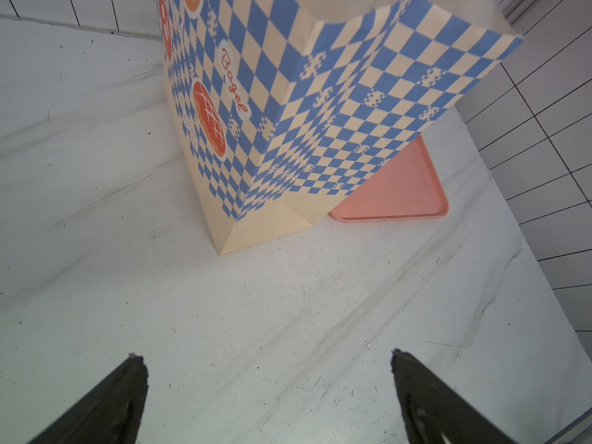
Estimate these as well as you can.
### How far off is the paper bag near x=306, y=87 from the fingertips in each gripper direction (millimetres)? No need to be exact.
right by 20 millimeters; up by 89 millimeters; forward by 60 millimeters

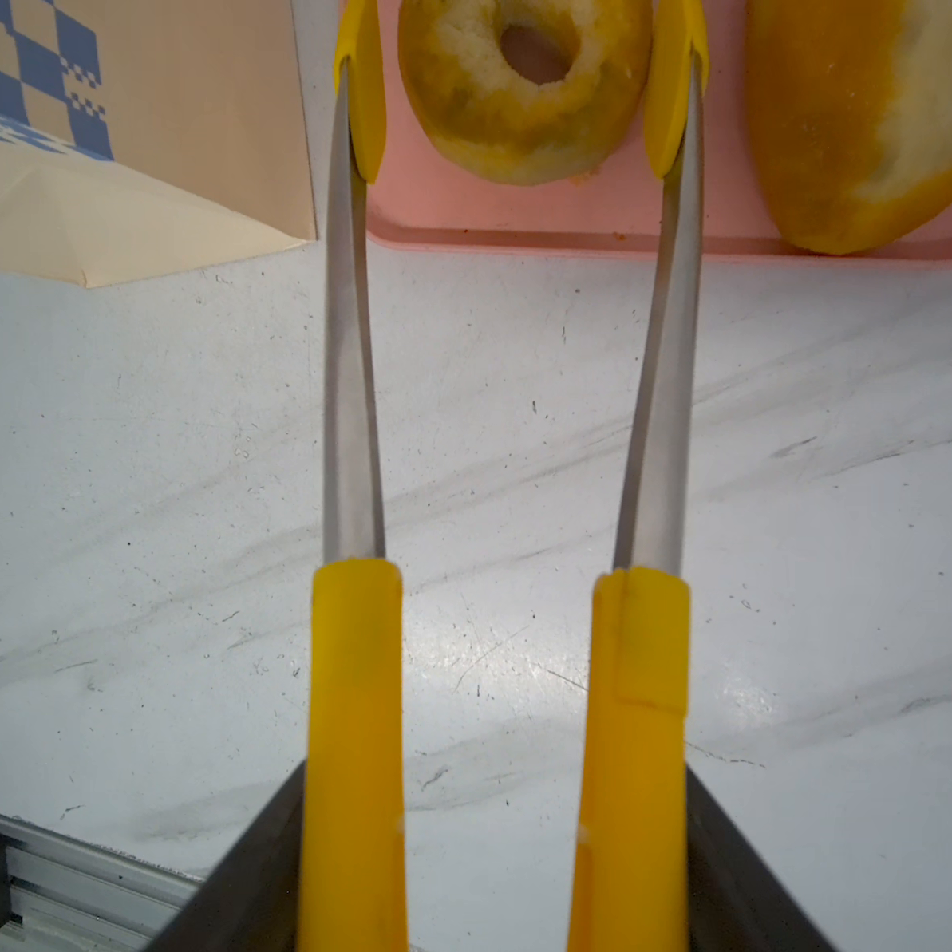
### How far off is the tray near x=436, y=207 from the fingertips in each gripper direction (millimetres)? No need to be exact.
left by 28 millimeters; up by 82 millimeters; forward by 203 millimeters

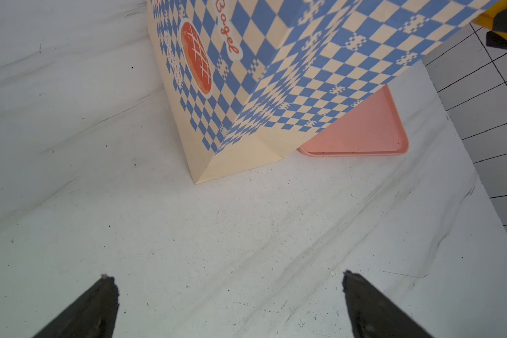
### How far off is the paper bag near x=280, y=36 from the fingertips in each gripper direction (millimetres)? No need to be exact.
right by 26 millimeters; up by 86 millimeters; forward by 51 millimeters

